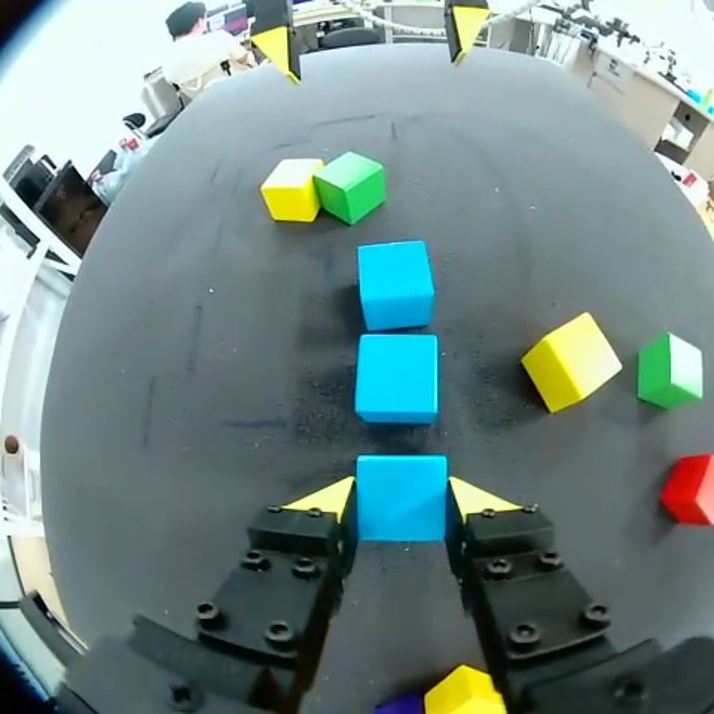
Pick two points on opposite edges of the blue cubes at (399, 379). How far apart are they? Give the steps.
True size: about 3.0 cm
Endpoints: (356, 379), (438, 379)
Size in pixels = 438 - 356 = 82 px
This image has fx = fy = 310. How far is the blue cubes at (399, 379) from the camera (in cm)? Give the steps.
Depth = focal length * true size / size in pixels = 310 * 3.0 / 82 = 11.3 cm
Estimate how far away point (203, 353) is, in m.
0.150
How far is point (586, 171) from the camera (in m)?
0.201
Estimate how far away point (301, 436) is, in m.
0.136
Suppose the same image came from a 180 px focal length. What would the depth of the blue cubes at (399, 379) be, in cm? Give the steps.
Depth = focal length * true size / size in pixels = 180 * 3.0 / 82 = 6.6 cm
